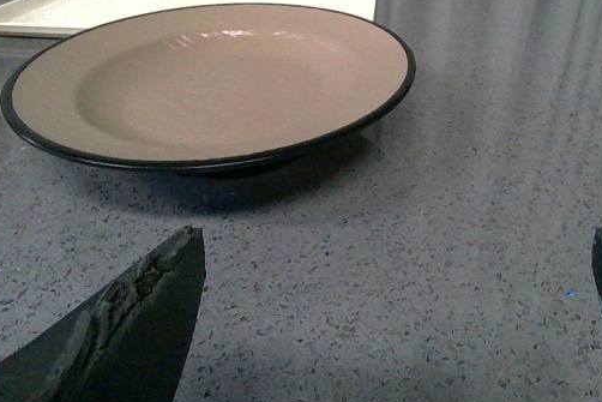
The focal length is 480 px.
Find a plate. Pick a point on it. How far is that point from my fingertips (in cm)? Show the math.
Where the fingertips would meet: at (386, 241), depth ≈ 10.0 cm
Plate: at (217, 87), depth ≈ 31.9 cm
Forward = object depth − fingertip depth = 31.9 − 10.0 = 21.9 cm
Right of the fingertips ≈ -9.6 cm
Down from the fingertips ≈ -5.4 cm
Distance = √(forward² + right² + down²) = √(21.9² + (-9.6)² + (-5.4)²) = 24.5 cm
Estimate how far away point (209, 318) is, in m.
0.18
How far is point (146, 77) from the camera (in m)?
0.32
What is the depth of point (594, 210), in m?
0.24
